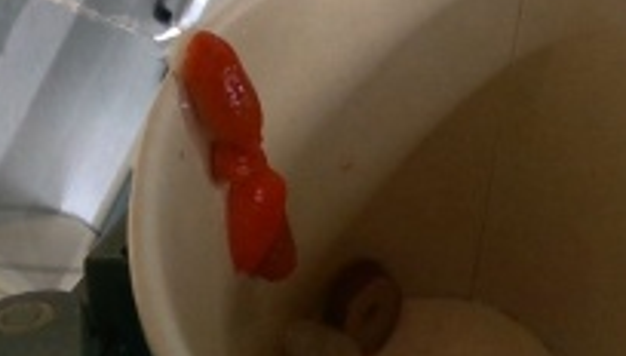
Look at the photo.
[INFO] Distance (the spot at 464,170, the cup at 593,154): 3 centimetres.
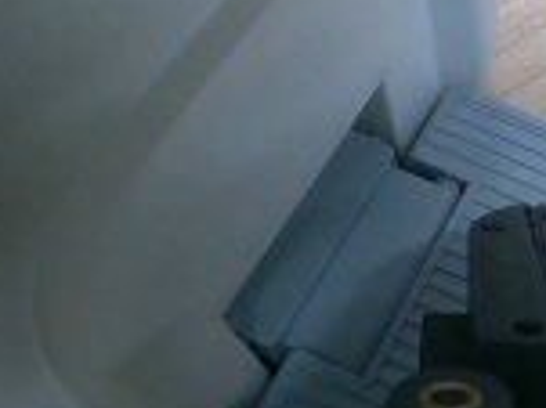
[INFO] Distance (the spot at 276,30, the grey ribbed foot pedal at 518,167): 6 centimetres.
